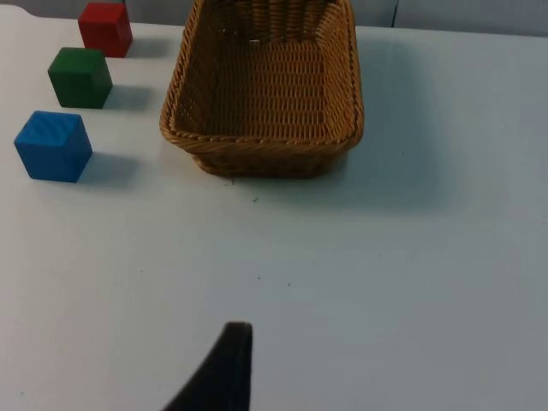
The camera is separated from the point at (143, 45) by 70 cm.
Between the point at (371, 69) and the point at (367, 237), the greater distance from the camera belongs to the point at (371, 69).
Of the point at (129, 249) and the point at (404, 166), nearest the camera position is the point at (129, 249).
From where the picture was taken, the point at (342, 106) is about 54 cm away.
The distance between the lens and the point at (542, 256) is 48 cm.
